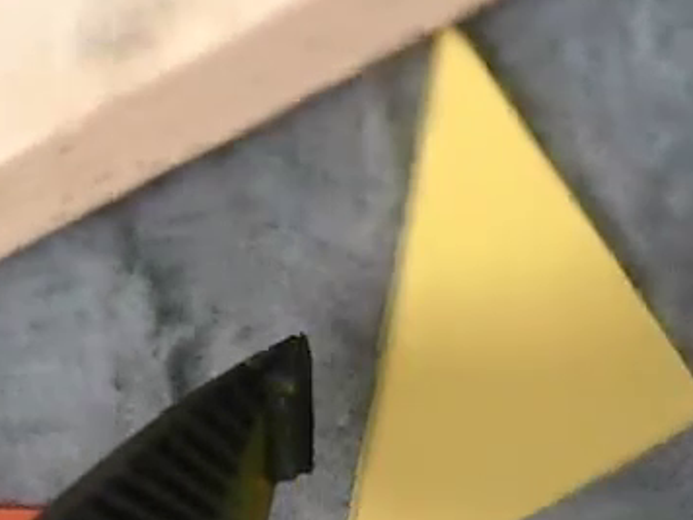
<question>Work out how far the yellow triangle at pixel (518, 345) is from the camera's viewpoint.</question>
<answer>27.6 centimetres.</answer>
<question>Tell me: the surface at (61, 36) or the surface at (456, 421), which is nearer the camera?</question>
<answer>The surface at (61, 36).</answer>
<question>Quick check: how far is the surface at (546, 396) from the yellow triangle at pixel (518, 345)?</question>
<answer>2.1 centimetres.</answer>
